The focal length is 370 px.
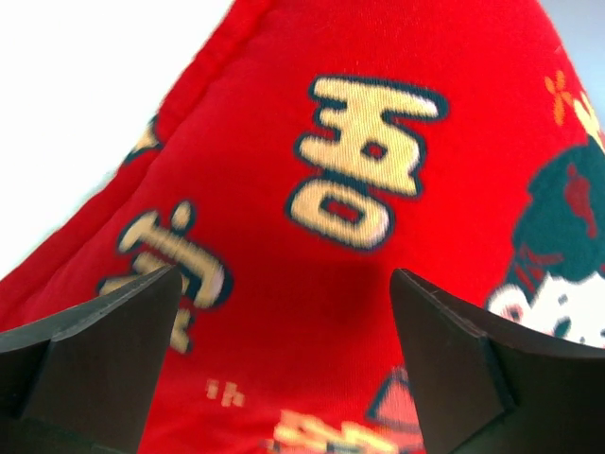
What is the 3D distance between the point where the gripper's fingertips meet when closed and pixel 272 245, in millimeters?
25

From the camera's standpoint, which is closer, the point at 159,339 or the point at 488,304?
the point at 159,339

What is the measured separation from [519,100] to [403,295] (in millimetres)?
133

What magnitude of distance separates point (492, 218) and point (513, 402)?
0.135 meters

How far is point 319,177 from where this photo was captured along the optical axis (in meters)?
0.174

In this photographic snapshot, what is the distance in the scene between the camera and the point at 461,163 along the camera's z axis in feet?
0.584

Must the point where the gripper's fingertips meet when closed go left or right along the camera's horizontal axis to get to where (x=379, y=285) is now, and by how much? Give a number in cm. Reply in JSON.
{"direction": "right", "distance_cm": 4.2}

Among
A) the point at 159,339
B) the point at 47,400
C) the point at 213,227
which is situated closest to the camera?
the point at 47,400

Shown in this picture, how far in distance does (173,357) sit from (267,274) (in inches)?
2.49

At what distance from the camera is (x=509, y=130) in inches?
7.35

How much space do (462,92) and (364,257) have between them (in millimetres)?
98

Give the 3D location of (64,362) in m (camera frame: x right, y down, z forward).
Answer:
(-0.049, 0.027, 0.076)

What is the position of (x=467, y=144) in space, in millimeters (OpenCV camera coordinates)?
(83, -43, 180)

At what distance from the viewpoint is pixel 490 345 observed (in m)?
0.074

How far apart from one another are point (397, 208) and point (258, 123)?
0.261 feet

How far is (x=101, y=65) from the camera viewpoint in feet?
0.761

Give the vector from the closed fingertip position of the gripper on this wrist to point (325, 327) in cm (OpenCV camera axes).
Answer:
(1.8, 2.7, 2.1)

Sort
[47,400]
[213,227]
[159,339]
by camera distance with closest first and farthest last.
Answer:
[47,400]
[159,339]
[213,227]

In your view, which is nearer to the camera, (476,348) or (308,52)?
(476,348)

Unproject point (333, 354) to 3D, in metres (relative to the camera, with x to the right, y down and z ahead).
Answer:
(0.016, 0.056, 0.172)

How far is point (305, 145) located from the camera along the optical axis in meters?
0.178

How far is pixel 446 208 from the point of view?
0.571ft

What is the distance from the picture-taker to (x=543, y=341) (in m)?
0.074

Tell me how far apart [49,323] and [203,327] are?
3.64 inches

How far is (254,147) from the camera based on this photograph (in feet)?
0.591

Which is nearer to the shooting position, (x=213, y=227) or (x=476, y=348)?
(x=476, y=348)

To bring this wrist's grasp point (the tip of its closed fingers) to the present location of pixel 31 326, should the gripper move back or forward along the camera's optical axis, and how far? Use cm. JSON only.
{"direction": "back", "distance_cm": 6.3}
